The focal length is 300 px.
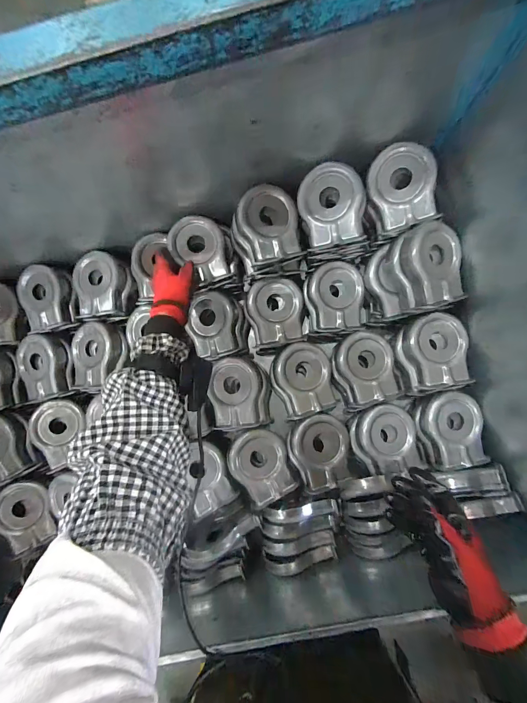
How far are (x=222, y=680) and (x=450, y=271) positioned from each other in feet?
2.201

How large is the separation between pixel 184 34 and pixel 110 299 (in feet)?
1.377

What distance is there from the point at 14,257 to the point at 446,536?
82.4 cm

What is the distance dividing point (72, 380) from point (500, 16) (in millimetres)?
759

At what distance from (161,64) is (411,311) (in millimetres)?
431

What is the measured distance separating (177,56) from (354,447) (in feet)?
1.804

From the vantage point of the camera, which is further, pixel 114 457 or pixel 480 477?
pixel 480 477

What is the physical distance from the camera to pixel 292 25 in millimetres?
250

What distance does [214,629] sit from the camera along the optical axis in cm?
46.5

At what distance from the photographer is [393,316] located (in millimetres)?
509

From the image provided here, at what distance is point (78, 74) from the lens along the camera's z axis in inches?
9.87

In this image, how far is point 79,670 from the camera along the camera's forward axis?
0.470ft

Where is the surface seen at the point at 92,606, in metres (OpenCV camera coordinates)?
(-0.098, 0.146, 0.175)

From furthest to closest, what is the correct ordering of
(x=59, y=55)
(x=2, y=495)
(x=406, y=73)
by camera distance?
(x=2, y=495), (x=406, y=73), (x=59, y=55)

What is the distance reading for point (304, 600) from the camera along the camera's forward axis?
477mm

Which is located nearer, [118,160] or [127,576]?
[127,576]

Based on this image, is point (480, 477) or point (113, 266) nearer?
point (480, 477)

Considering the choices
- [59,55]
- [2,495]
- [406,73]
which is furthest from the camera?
[2,495]

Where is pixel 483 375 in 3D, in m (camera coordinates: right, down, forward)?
(0.363, 0.040, 0.501)

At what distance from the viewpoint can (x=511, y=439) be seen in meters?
0.478

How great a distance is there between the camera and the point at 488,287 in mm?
447

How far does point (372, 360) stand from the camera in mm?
531

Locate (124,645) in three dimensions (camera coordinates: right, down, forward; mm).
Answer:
(-76, 160, 166)
